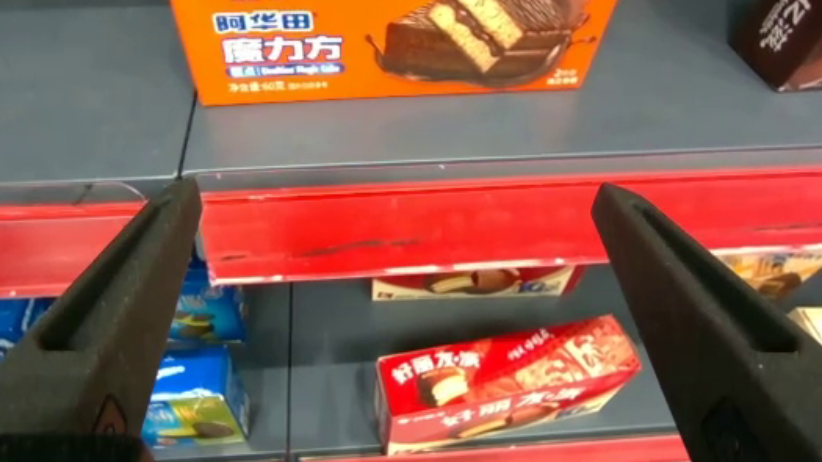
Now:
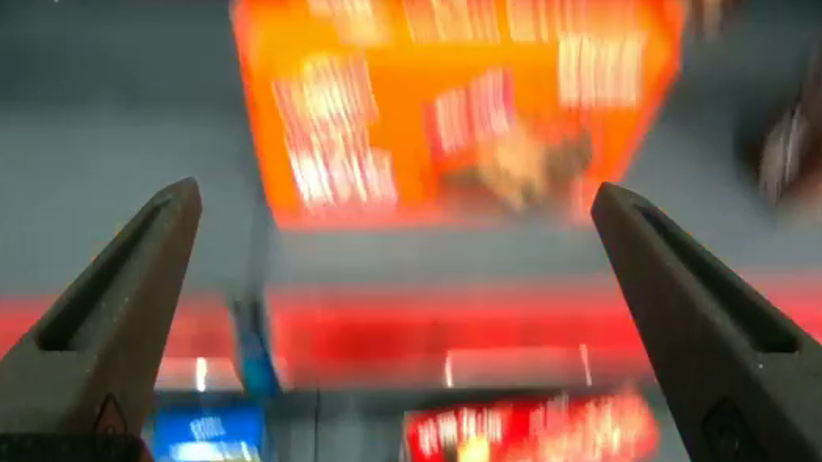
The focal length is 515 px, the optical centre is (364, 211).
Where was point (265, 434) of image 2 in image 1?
[232, 377]
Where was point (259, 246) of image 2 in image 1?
[186, 139]
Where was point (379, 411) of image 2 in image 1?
[354, 351]
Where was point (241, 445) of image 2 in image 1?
[205, 387]
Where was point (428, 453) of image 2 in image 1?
[403, 387]
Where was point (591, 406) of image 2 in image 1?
[572, 333]
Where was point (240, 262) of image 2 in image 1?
[163, 156]
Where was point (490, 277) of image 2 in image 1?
[456, 164]
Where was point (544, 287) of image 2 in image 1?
[517, 173]
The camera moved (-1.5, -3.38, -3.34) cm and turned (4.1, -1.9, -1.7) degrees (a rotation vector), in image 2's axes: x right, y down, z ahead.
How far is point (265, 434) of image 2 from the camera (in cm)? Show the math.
In image 1: (232, 377)
Lens distortion: small
With the camera's turn undone = (232, 377) rotated by (-4.1, 1.9, 1.7) degrees = (241, 413)
Disparity in x = 241 − 265 = -24 px
Pixels from centre = 241 − 364 = -123 px
Depth = (focal length × move right − pixels from centre × move ahead) ÷ disparity = (515 × (-1.5) − (-123) × (-3.34)) ÷ (-24) = (-772.5 − 410.82) ÷ (-24) = -1183.32 ÷ (-24) = 49.3 cm
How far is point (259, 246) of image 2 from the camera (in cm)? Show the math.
In image 1: (186, 139)
Lens distortion: small
With the camera's turn undone = (186, 139) rotated by (-4.1, 1.9, 1.7) degrees = (208, 172)
Disparity in y = 172 − 246 = -74 px
Pixels from centre = 172 − 211 = -39 px
Depth = (focal length × move down − pixels from centre × move ahead) ÷ disparity = (515 × (-3.38) − (-39) × (-3.34)) ÷ (-74) = (-1740.7 − 130.26) ÷ (-74) = -1870.96 ÷ (-74) = 25.3 cm
